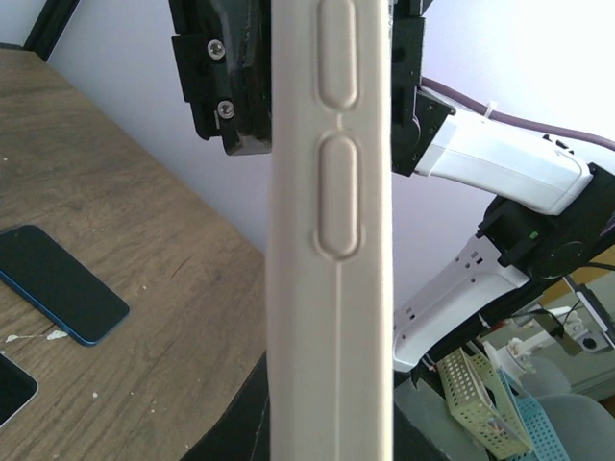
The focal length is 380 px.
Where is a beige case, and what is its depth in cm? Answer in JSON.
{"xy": [330, 259], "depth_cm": 6.1}
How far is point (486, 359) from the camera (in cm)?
110.7
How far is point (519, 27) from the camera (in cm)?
61.8
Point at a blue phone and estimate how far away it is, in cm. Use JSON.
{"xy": [39, 269], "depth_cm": 38.5}
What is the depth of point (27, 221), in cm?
42.4
